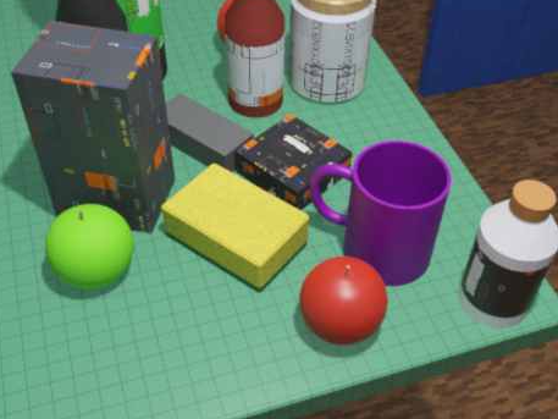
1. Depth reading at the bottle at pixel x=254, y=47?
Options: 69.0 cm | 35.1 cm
69.0 cm
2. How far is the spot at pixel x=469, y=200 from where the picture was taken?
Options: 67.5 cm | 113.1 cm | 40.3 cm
67.5 cm
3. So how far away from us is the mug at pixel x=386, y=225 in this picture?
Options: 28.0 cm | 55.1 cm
55.1 cm
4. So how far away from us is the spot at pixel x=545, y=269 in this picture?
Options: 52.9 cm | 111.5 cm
52.9 cm
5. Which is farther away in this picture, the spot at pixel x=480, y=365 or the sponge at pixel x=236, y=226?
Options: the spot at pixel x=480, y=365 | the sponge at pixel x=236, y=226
the spot at pixel x=480, y=365
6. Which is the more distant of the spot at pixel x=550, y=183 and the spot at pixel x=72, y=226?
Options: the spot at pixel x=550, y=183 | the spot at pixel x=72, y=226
the spot at pixel x=550, y=183
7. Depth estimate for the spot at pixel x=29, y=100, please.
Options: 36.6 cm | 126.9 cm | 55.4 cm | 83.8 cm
55.4 cm
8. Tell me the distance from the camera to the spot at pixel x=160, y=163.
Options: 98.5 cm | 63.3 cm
63.3 cm
